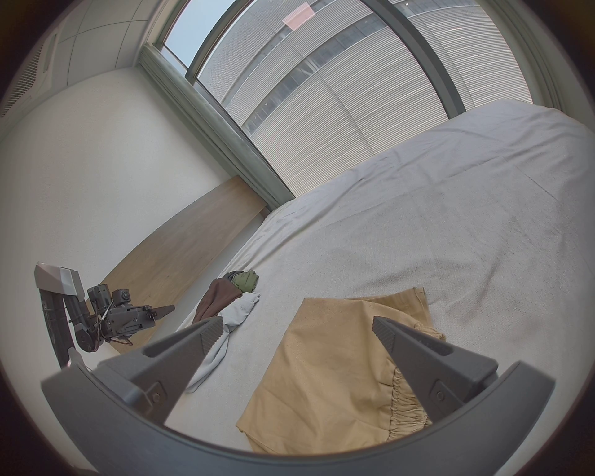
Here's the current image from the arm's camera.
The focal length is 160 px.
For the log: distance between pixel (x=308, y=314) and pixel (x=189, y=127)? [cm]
approximately 177.8 cm
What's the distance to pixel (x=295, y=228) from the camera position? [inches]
approximately 27.9 in
